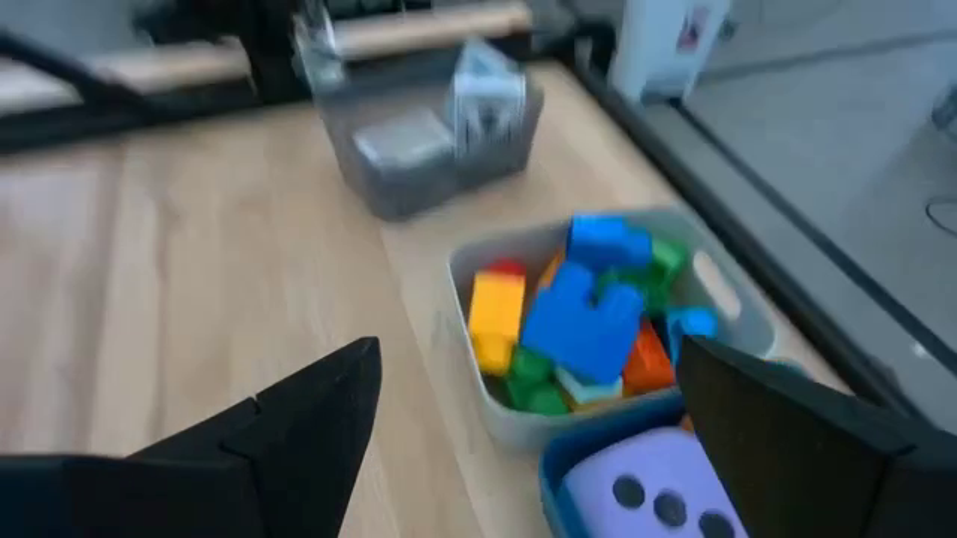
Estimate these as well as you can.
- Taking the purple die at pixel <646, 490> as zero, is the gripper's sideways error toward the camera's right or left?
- Left
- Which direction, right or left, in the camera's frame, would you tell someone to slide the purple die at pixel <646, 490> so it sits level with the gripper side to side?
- Left
